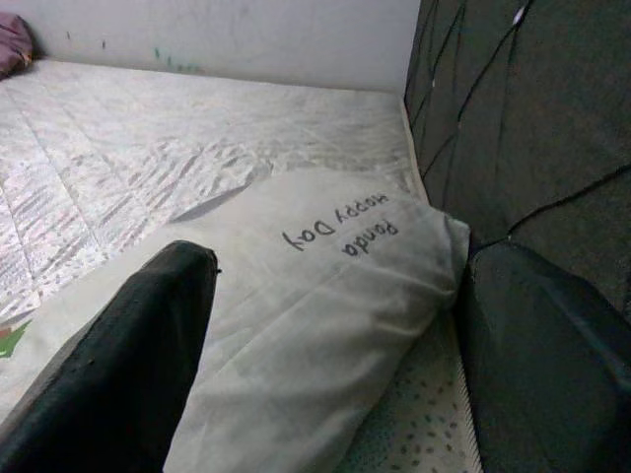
### Can you tell how far the spot at (568, 34) is from the camera in millimetres? No need to be exact. Write numbers in words.
three hundred forty millimetres

### Please tell me whether the spot at (419, 236) or the spot at (245, 258) is farther from the camera.
the spot at (419, 236)

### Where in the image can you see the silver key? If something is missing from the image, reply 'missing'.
missing

### Estimate the distance from the camera to the upside-down handwritten lettering. In millimetres, please. No need to be exact. Write numbers in words. If something is missing from the image, reply 'missing'.
four hundred twenty-six millimetres

